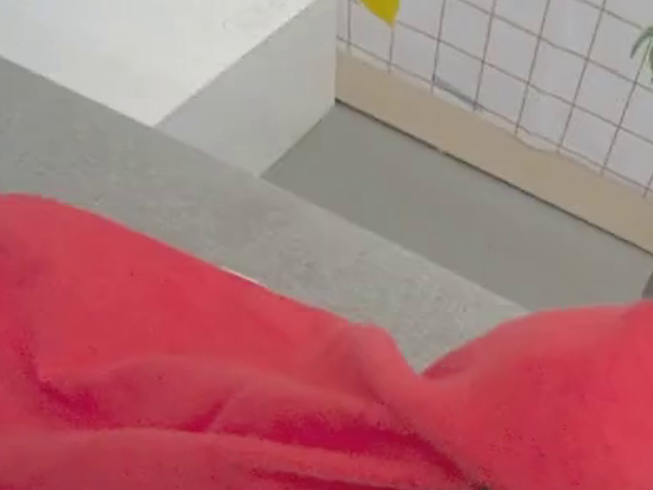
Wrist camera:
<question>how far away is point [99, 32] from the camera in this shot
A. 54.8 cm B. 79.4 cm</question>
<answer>B</answer>
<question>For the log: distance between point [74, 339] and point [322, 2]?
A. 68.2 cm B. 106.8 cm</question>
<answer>A</answer>
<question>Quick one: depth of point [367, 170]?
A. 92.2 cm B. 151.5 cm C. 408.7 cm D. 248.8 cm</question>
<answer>A</answer>
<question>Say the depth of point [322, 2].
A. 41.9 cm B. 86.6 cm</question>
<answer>B</answer>
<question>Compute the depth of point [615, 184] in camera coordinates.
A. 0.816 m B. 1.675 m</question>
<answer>A</answer>
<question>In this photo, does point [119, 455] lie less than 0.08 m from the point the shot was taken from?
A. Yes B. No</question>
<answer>B</answer>
